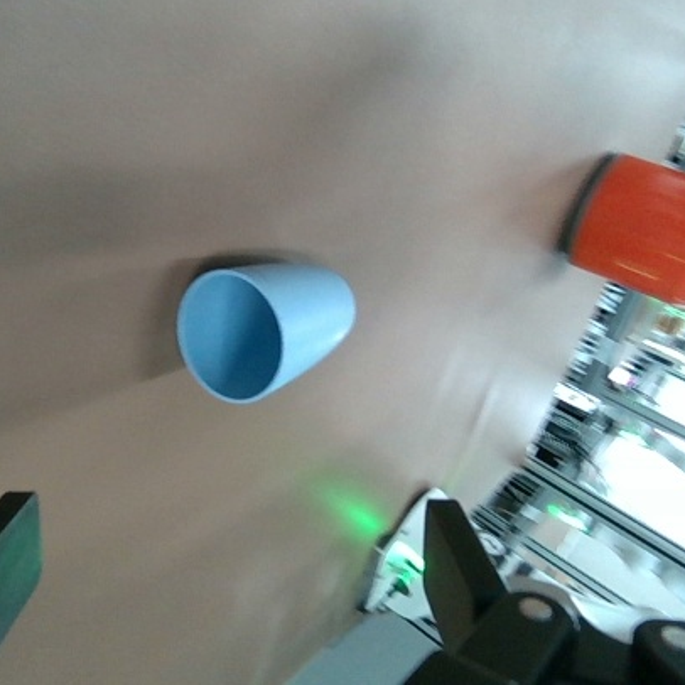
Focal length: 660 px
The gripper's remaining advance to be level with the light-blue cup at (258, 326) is 26.7 cm.
